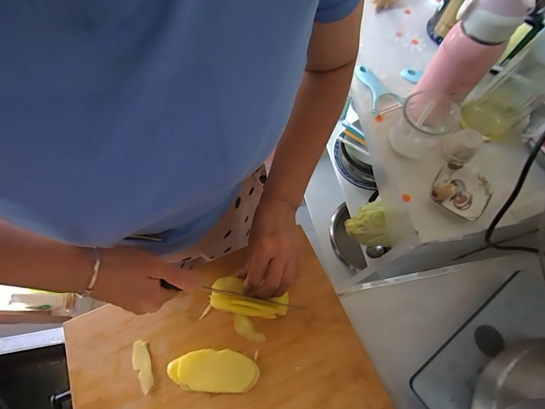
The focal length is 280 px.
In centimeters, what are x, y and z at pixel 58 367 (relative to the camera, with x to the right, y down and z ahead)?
(-44.7, 34.0, 57.7)

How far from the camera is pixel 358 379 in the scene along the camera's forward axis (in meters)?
0.39

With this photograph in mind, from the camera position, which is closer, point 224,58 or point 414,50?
point 224,58

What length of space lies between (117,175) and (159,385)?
1.104 feet

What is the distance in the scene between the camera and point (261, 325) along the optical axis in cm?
41.3

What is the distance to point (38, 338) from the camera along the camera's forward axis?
1.372 feet

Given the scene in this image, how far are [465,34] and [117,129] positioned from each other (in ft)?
1.51

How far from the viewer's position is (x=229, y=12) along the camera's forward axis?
165 millimetres

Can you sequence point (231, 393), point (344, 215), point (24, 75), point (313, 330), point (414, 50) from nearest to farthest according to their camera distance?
point (24, 75) < point (231, 393) < point (313, 330) < point (414, 50) < point (344, 215)

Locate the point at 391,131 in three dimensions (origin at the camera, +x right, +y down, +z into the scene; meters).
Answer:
(0.210, -0.128, 0.485)

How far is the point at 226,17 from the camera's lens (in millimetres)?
166

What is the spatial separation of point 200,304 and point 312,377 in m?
0.19

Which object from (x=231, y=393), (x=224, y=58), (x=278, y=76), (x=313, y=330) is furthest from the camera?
(x=313, y=330)

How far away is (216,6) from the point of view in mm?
160

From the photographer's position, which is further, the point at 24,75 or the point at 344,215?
the point at 344,215

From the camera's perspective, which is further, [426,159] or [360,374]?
[426,159]

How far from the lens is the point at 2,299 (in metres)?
0.85

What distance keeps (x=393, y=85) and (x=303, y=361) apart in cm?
52.2

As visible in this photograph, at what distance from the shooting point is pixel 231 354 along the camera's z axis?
38.9 centimetres

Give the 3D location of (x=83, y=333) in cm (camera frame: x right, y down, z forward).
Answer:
(-28.0, 19.1, 41.0)

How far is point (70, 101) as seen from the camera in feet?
0.51

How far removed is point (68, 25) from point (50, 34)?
0.01 meters

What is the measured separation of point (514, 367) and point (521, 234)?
220 mm
